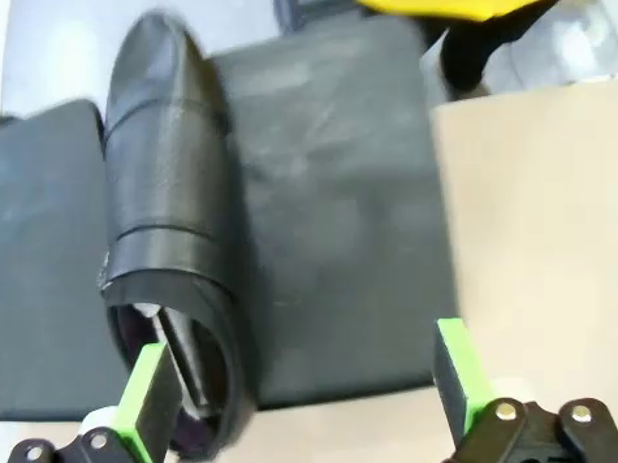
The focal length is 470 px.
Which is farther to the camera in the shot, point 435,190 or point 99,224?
point 99,224

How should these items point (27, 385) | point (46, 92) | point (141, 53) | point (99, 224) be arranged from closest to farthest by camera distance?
point (141, 53), point (99, 224), point (27, 385), point (46, 92)

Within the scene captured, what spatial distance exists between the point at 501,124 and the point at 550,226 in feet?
0.325

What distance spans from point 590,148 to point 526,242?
10.7cm

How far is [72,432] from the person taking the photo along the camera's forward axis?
41.8 cm

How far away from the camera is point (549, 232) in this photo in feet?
1.222

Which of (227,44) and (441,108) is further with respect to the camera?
(227,44)

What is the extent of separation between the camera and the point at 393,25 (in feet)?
0.905

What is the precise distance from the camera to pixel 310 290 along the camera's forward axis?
31.7 centimetres

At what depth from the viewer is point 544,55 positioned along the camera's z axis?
1.261 metres

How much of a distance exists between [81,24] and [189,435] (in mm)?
1708

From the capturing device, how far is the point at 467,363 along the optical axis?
0.120m

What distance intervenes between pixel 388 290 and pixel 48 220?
25.7 cm

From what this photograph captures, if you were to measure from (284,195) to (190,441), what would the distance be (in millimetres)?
168

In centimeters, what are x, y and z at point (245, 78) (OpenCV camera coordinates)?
(-4.1, -9.8, 29.1)

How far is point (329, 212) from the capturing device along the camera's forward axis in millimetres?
305

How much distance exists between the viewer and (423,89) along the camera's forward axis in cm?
28.3

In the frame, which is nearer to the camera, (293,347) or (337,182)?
(337,182)

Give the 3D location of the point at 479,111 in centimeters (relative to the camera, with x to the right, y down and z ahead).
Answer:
(14.9, -10.4, 38.6)

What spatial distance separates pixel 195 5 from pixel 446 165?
53.66 inches

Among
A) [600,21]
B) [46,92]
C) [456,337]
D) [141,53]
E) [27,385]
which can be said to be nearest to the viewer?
[456,337]

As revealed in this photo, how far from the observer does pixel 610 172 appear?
0.366 m

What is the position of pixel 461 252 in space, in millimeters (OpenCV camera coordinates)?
(127, 19, 383)
